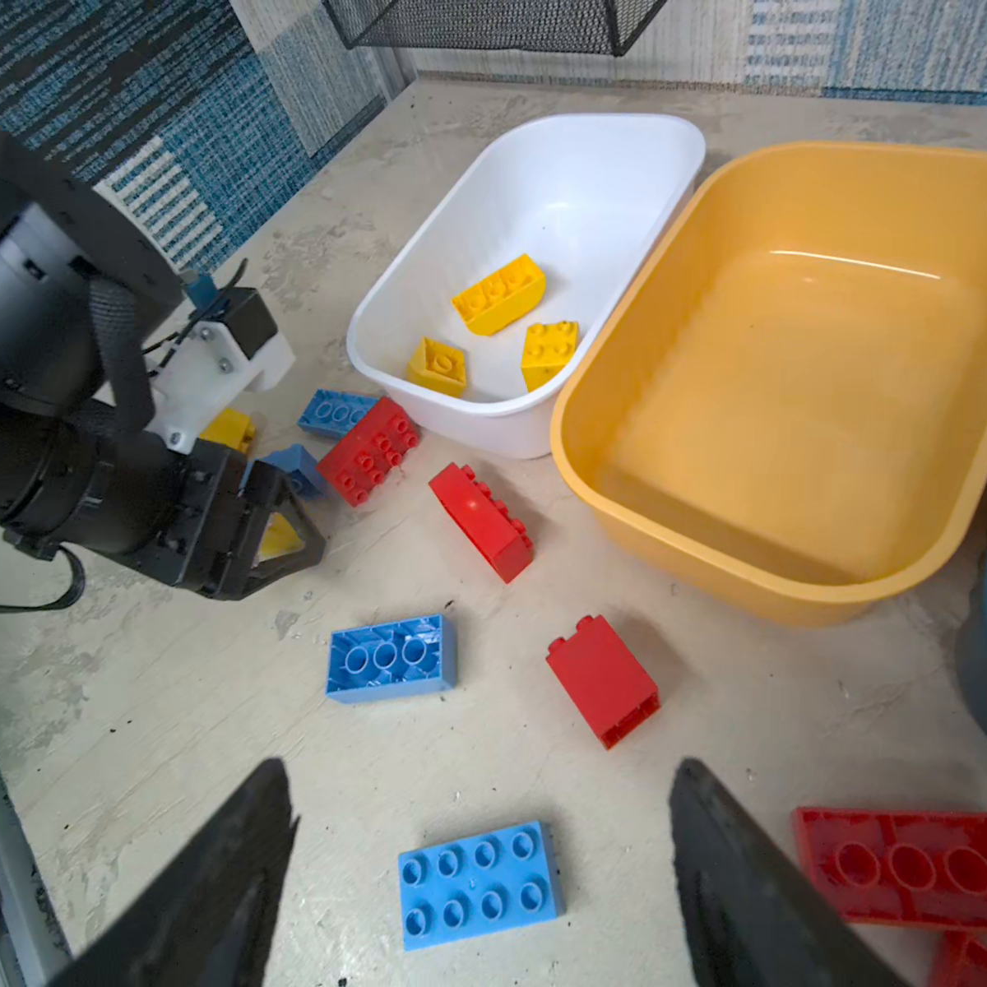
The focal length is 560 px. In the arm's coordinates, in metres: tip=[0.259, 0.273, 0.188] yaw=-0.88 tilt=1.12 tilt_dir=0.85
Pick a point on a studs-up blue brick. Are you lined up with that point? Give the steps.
Studs-up blue brick: pixel (478, 885)
Going straight down, the gripper lands at: (609, 875)
Error right in the image ≈ -0.052 m
Error up in the image ≈ -0.004 m
Image right, in the arm's axes = (cos(yaw), sin(yaw)) = (cos(-0.88), sin(-0.88)) = (0.637, -0.771)
Image up, in the arm's axes = (-sin(yaw), cos(yaw)) = (0.771, 0.637)
Move = error right × image right + error up × image up = -0.052 × (0.637, -0.771) + (-0.004) × (0.771, 0.637) = (-0.036, 0.038) m
Target = tip + move = (0.259, 0.273) + (-0.036, 0.038) = (0.223, 0.311) m
Length of the move = √((-0.036)² + 0.038²) = 0.052 m
Lined up (within 0.02 m)? 0.052 ≥ 0.02, so no
